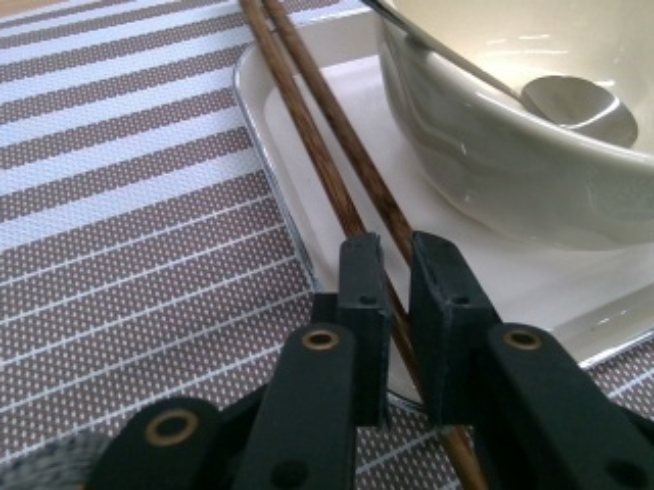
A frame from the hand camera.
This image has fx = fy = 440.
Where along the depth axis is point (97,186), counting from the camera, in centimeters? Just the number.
15.3
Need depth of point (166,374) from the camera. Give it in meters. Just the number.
0.121
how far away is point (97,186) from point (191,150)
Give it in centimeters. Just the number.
3.3
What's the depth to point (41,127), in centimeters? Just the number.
16.6
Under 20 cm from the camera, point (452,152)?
Yep.
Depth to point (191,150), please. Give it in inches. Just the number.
6.3
